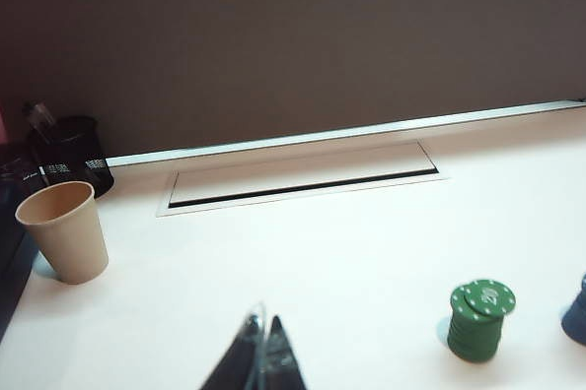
Q: gripper has to go right for the paper cup? True or false?
A: false
Q: gripper pushed 37 cm where it points... still short of the paper cup? True or false?
A: false
